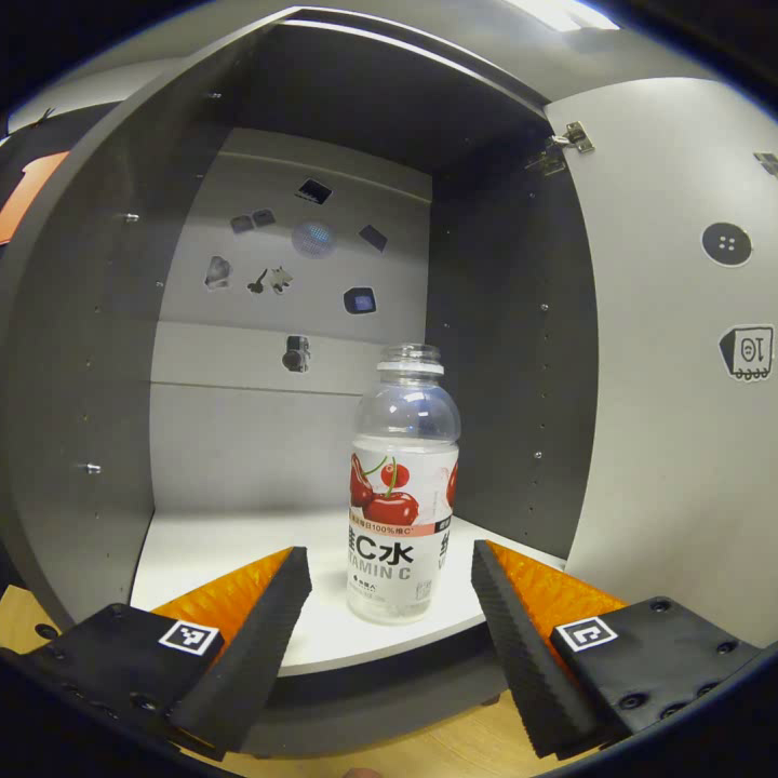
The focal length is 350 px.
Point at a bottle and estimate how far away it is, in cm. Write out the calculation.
Position in the image: (405, 414)
Edges: (351, 479), (454, 487)
Size in pixels = √((454 − 351)² + (487 − 479)²) = 103 px
Real size ≈ 5.7 cm
Distance = focal length × real size ÷ size in pixels = 350 × 5.7 ÷ 103 = 19.4 cm
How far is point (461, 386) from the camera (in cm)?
43.4
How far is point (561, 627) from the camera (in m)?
0.066
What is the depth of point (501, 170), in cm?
37.7
